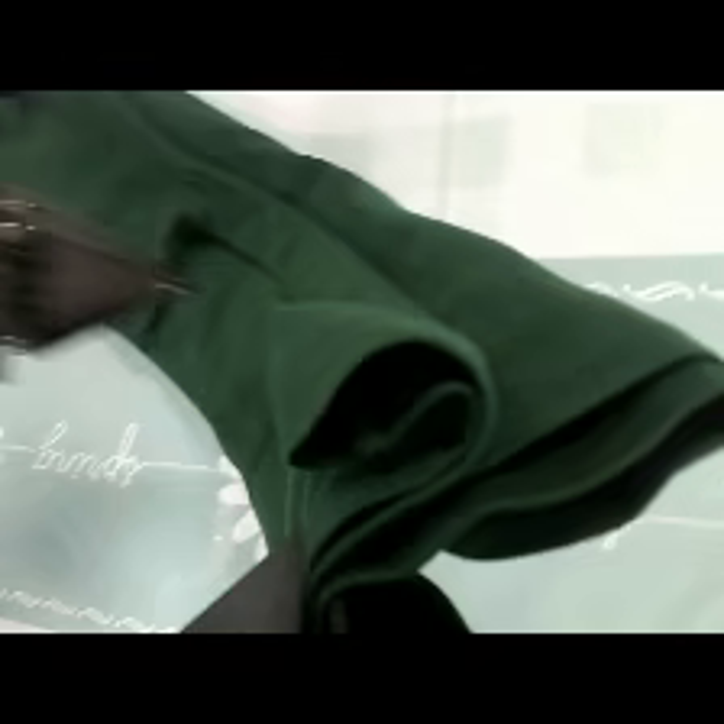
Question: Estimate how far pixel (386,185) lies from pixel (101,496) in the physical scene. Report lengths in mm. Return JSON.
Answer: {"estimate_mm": 288}

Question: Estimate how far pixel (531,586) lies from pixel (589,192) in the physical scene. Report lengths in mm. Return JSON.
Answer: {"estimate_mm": 212}

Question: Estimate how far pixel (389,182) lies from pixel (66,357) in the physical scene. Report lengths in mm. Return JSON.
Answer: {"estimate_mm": 266}

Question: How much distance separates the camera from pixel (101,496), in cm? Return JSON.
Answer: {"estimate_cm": 52.5}

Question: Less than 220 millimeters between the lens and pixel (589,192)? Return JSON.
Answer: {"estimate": false}

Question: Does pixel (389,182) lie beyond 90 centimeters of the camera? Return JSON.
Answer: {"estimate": false}

